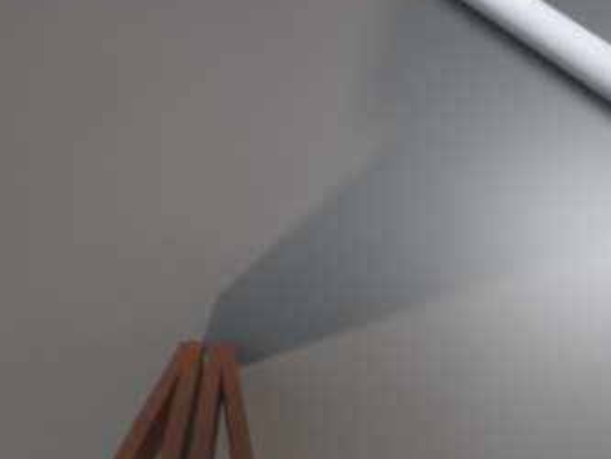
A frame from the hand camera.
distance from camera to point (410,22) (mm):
88
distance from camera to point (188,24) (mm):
98
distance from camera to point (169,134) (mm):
95
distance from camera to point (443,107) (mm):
85
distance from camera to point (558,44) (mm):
77
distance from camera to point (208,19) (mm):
97
